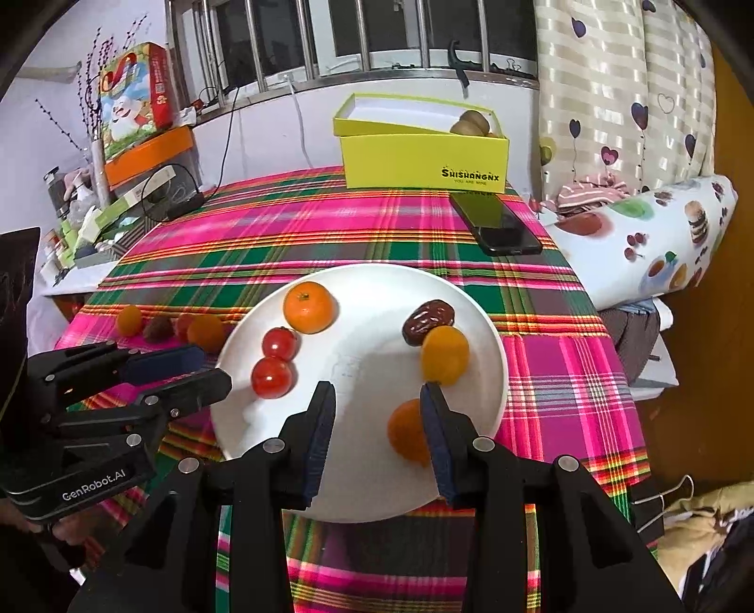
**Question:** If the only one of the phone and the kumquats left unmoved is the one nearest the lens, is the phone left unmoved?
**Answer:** No

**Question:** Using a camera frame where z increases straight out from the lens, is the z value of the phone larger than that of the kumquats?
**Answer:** Yes

